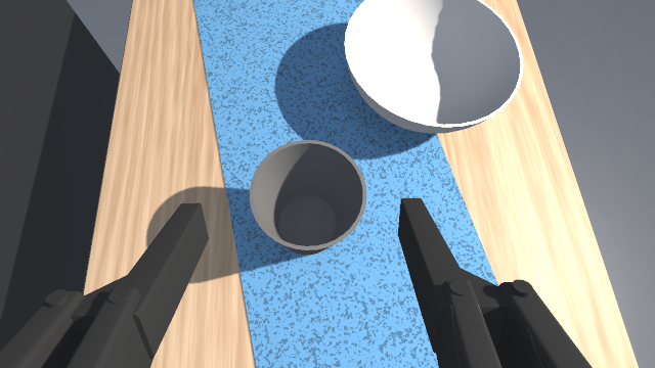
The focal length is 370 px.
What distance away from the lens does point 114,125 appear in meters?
0.40

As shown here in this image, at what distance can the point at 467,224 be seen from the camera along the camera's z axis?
37.7cm

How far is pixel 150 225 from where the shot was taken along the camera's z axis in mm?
359

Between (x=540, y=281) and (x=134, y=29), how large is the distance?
0.54 m

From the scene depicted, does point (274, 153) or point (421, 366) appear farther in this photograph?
point (421, 366)

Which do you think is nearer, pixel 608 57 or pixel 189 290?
pixel 189 290

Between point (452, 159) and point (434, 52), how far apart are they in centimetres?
13.9

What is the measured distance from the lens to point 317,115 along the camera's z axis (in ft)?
1.36

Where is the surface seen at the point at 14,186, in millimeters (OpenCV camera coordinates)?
(-407, 3, 475)

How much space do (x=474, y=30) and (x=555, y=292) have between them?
11.57 inches

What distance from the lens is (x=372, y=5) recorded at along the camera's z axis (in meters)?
0.40

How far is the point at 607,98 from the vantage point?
5.305ft

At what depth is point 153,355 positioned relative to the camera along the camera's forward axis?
9.3 centimetres

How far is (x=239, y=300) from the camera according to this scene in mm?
338

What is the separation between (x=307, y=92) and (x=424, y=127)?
14.9 cm

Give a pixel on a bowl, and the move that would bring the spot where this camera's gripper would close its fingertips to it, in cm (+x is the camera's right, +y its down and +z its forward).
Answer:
(433,61), offset (13.8, -16.2, 30.9)

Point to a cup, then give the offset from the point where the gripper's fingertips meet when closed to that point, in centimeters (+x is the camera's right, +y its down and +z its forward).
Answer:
[308, 195], offset (-1.0, -0.1, 23.9)

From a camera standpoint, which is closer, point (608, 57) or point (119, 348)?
point (119, 348)

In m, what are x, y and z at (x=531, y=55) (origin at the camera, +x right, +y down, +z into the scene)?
(0.261, -0.164, 0.466)
